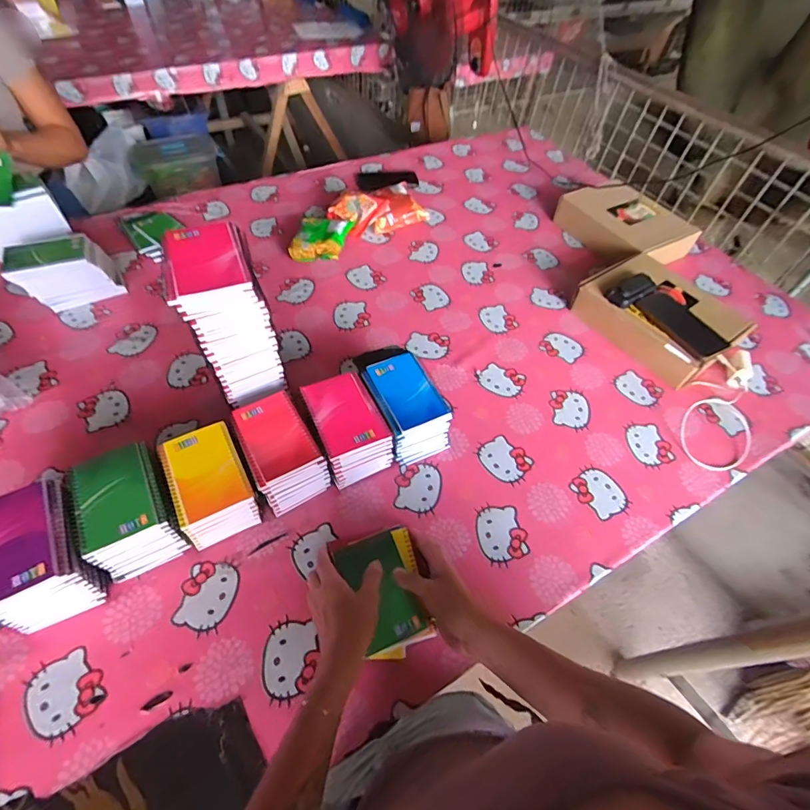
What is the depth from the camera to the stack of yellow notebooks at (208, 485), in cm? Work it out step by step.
Edges: (186, 433), (228, 537)
Actual span across the line of sight ~ 15.7 cm
Span in the image = sqrt((228 - 186)**2 + (537 - 433)**2) = 112 px
Focal length ~ 430 px
Depth = focal length * actual span / span in the image = 430 * 15.7 / 112 = 60.3 cm
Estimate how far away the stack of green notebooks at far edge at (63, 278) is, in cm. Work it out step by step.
Edges: (7, 282), (113, 261)
Actual span across the line of sight ~ 20.9 cm
Span in the image = sqrt((113 - 7)**2 + (282 - 261)**2) = 108 px
Depth = focal length * actual span / span in the image = 430 * 20.9 / 108 = 83.2 cm
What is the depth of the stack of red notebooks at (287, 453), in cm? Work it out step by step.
Edges: (251, 402), (307, 501)
Actual span across the line of sight ~ 16.7 cm
Span in the image = sqrt((307 - 251)**2 + (501 - 402)**2) = 114 px
Depth = focal length * actual span / span in the image = 430 * 16.7 / 114 = 63.0 cm
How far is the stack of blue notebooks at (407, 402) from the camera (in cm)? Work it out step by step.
Edges: (390, 356), (431, 456)
Actual span across the line of sight ~ 17.4 cm
Span in the image = sqrt((431 - 390)**2 + (456 - 356)**2) = 108 px
Depth = focal length * actual span / span in the image = 430 * 17.4 / 108 = 69.3 cm
